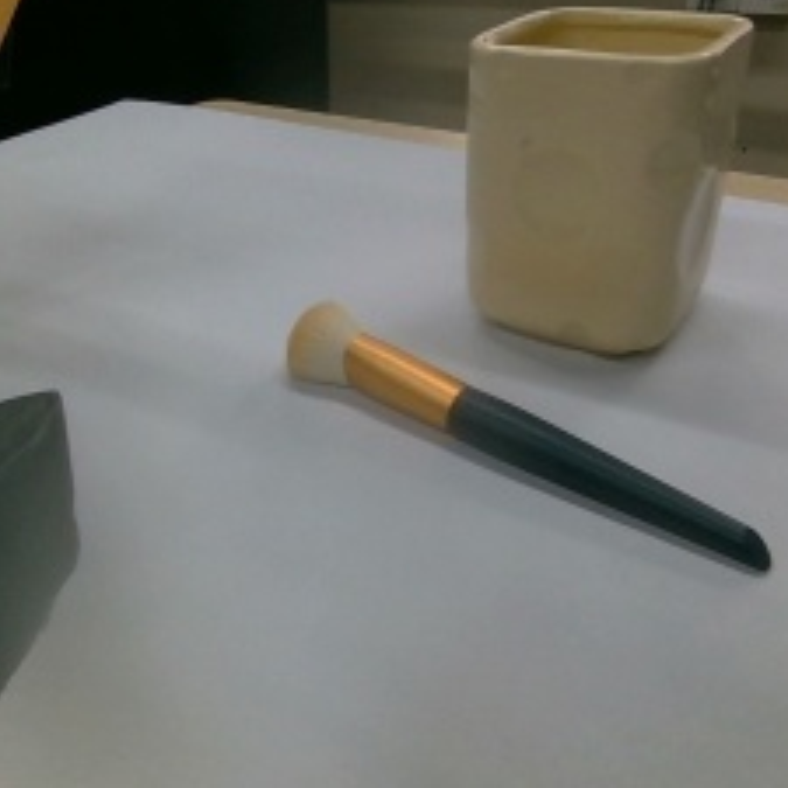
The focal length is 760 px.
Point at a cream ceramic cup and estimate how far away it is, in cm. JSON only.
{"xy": [604, 85], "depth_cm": 23.1}
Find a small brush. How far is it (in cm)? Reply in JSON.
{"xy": [341, 358], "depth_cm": 26.9}
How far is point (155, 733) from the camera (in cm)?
17.1
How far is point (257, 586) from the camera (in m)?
0.205
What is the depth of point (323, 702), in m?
0.175
